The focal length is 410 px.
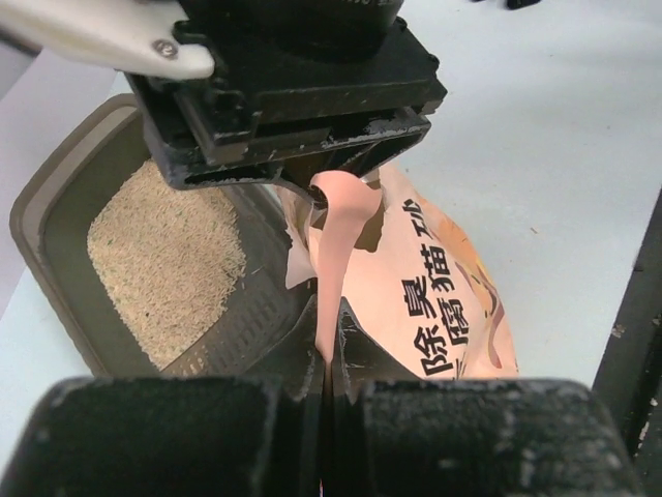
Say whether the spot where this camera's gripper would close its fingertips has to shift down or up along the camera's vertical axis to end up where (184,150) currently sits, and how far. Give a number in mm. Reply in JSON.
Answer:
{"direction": "up", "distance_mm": 44}

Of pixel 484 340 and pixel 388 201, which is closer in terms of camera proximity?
pixel 388 201

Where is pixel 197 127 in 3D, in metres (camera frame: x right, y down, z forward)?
(-0.034, -0.030, 0.099)

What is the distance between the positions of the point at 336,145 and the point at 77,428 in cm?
11.6

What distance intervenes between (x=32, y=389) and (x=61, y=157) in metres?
0.316

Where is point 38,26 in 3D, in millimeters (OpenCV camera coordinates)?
(-58, -44, 79)

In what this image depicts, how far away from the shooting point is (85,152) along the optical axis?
1.542 feet

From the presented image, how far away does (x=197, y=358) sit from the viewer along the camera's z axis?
38.6cm

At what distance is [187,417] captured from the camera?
3.2 centimetres

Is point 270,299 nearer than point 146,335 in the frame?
Yes

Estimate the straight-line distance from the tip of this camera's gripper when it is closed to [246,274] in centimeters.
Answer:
32.9

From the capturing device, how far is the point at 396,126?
0.148 meters

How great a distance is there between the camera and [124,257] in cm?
52.1

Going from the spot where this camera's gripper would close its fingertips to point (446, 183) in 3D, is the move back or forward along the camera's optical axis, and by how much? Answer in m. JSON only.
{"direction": "forward", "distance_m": 0.269}

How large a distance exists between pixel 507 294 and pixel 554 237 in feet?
0.227

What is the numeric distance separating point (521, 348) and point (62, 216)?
21.48 inches

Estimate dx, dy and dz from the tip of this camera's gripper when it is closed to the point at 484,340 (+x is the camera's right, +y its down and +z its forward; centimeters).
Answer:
(9.0, 3.4, 8.7)

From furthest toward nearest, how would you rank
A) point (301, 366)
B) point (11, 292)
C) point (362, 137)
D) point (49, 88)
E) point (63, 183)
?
point (11, 292) > point (49, 88) > point (63, 183) > point (362, 137) > point (301, 366)

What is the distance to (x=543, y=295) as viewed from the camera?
0.369m

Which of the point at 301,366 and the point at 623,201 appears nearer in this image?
the point at 301,366

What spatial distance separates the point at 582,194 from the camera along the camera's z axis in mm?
376

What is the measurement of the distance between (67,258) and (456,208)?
0.466 meters

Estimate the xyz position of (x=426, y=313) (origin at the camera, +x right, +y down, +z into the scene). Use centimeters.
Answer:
(4.6, 3.0, 20.0)

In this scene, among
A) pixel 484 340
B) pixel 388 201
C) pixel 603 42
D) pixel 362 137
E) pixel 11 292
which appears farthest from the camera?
pixel 11 292

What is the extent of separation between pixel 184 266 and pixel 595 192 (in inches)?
17.50

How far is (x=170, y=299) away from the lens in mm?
483

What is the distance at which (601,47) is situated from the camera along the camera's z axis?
39.7 cm
